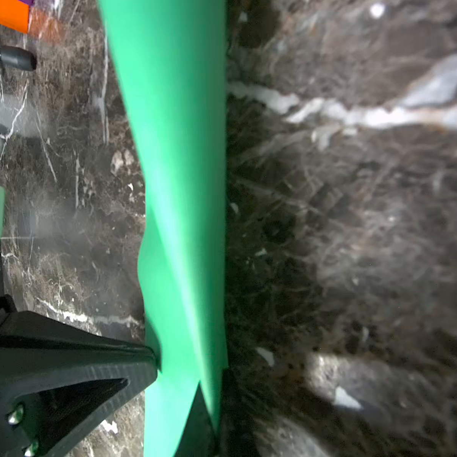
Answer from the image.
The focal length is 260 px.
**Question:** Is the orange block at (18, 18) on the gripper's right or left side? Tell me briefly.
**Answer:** From what I can see, left.

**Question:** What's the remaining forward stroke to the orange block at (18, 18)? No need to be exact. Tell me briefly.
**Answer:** 258mm ahead.

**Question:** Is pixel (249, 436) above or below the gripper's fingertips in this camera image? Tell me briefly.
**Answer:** In the camera image, pixel (249, 436) is below the gripper's fingertips.

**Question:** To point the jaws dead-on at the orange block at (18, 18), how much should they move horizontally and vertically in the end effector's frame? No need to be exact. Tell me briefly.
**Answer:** You'd move 199mm left and 155mm up.

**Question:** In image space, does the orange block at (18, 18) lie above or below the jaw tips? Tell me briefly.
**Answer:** The orange block at (18, 18) appears above the jaw tips in the image.

